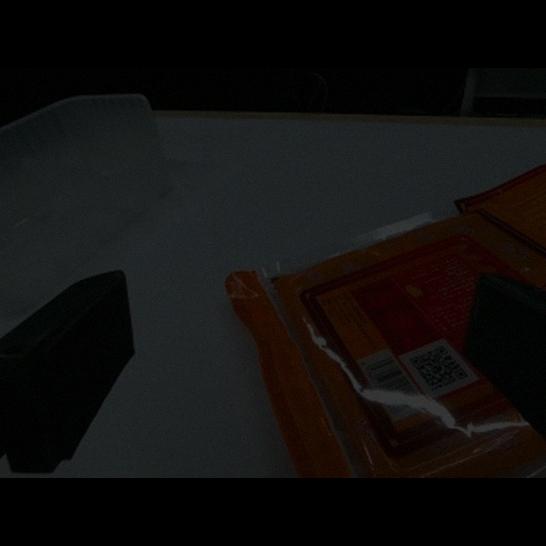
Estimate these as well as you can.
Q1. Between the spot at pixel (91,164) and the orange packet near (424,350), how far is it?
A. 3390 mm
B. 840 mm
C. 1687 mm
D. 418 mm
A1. D.

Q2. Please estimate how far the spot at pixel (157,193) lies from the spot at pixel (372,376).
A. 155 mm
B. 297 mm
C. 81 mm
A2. B.

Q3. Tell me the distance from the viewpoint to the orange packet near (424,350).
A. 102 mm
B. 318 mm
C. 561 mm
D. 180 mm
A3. D.

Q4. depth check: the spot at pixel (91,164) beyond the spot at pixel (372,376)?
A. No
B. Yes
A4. B.

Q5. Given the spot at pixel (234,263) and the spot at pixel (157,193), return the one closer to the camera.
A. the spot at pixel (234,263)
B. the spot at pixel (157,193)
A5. A.

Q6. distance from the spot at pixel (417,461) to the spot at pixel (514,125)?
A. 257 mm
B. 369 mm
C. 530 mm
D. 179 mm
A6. B.

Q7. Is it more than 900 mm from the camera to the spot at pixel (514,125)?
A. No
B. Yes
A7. A.

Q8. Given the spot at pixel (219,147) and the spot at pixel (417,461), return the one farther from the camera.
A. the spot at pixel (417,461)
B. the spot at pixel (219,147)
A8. B.

